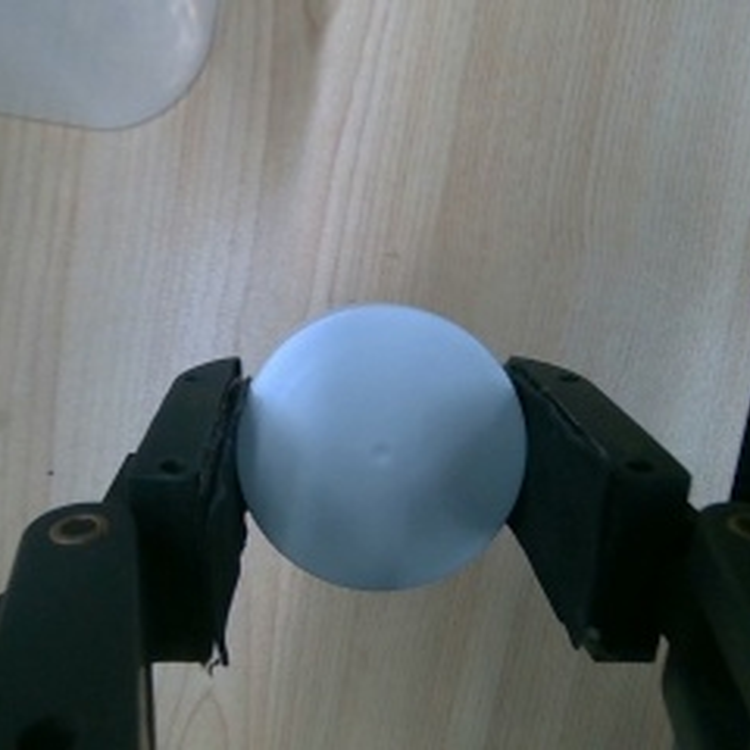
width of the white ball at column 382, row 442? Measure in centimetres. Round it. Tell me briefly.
The white ball at column 382, row 442 is roughly 3 cm across.

